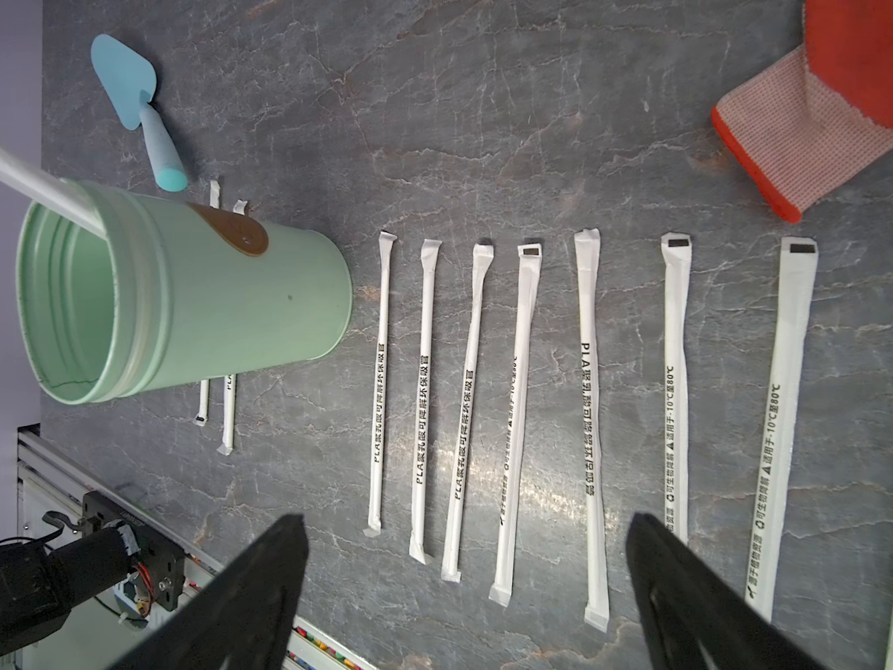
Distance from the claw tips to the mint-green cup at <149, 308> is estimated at 18 centimeters.
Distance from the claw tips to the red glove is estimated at 26 centimeters.
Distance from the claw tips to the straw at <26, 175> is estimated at 22 centimeters.
